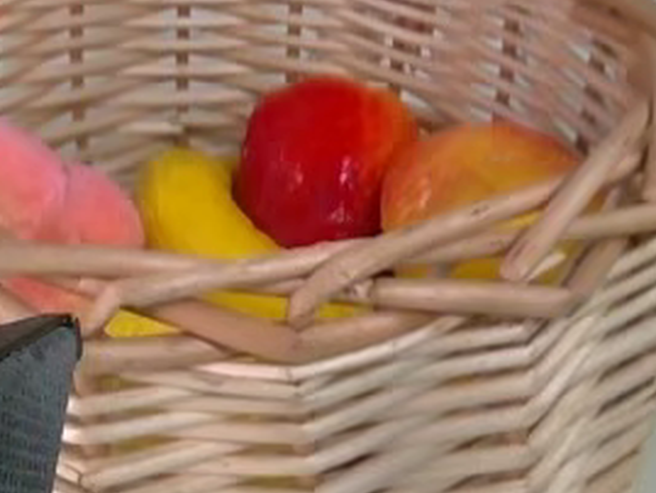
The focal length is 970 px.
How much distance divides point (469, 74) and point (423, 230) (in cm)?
15.2

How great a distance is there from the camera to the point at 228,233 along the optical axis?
245 mm

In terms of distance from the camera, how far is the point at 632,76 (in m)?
0.216

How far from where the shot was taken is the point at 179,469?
0.143 meters

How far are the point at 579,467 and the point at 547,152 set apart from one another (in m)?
0.082

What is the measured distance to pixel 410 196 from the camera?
0.768 feet

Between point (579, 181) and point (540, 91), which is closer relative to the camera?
point (579, 181)

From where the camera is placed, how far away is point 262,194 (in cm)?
26.9

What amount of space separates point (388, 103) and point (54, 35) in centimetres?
10.0

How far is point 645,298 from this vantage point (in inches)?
6.53

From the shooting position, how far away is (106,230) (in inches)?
9.02

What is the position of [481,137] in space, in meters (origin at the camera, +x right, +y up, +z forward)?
(0.037, 0.026, 0.234)

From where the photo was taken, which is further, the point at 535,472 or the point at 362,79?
the point at 362,79

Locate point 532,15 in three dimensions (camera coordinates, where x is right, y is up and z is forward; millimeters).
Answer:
(54, 61, 257)

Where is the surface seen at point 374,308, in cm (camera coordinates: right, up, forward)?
(0.7, -0.9, 13.8)

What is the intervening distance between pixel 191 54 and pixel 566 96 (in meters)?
0.121

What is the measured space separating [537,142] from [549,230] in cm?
9.0

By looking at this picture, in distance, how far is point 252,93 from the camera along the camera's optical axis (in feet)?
1.035

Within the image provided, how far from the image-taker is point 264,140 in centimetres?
27.8

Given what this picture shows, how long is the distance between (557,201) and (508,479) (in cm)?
4.8

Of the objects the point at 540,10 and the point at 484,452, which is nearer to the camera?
the point at 484,452

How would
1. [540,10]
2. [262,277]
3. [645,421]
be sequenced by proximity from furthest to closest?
[540,10]
[645,421]
[262,277]

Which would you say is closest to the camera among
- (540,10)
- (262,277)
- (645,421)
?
(262,277)
